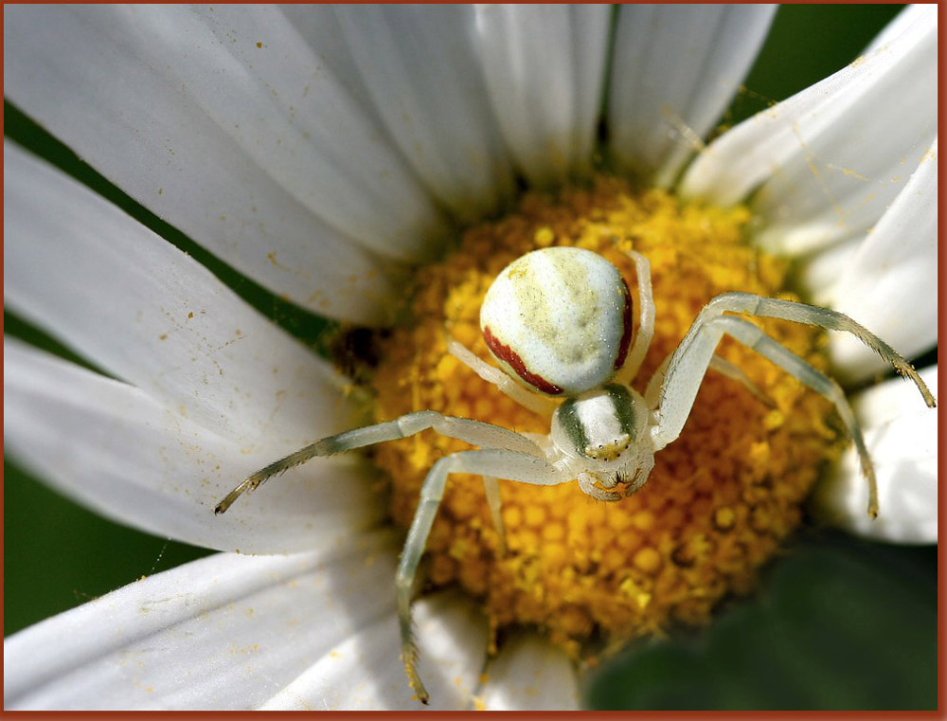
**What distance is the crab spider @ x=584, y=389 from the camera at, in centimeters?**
5.1 centimeters.

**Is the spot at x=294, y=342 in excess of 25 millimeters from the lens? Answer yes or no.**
Yes

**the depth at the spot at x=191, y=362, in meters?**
Looks like 0.049 meters.

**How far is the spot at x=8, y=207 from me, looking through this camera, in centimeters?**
I'd estimate 4.4 centimeters.

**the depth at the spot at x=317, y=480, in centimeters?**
It's 5.3 centimeters away.

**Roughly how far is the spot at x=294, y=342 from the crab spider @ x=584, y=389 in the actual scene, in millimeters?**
It comes to 10 millimeters.

